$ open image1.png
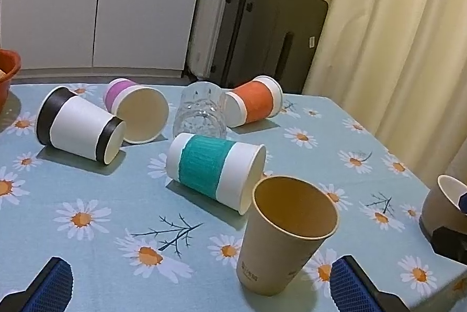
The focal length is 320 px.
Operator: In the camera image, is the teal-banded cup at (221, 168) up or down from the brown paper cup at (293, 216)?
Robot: Up
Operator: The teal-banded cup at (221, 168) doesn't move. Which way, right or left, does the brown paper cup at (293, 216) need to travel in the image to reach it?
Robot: Left
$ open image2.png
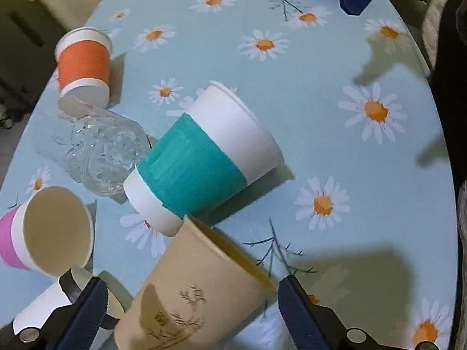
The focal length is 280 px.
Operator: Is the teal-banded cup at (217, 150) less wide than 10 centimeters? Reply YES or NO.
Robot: YES
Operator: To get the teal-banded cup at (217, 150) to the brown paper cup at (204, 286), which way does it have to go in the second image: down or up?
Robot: Down
